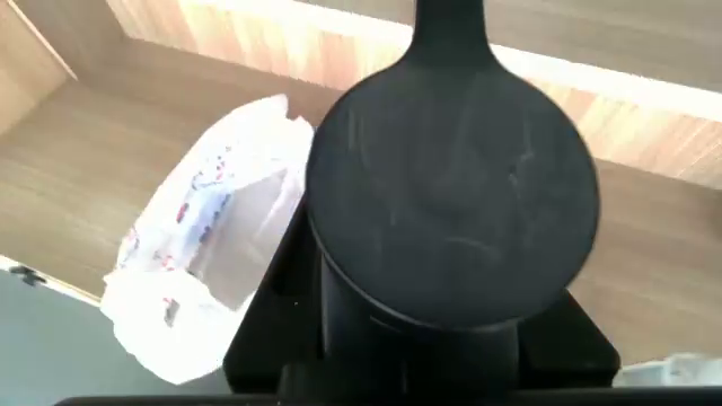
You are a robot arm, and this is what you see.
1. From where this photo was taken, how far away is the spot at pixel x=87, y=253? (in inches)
20.5 in
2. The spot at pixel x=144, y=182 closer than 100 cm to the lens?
yes
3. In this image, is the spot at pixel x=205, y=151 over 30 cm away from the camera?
yes
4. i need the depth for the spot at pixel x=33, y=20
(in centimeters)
61.1 cm
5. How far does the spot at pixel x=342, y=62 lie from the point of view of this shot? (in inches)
23.3 in
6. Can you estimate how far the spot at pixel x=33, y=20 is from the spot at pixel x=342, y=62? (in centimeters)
52.2 cm
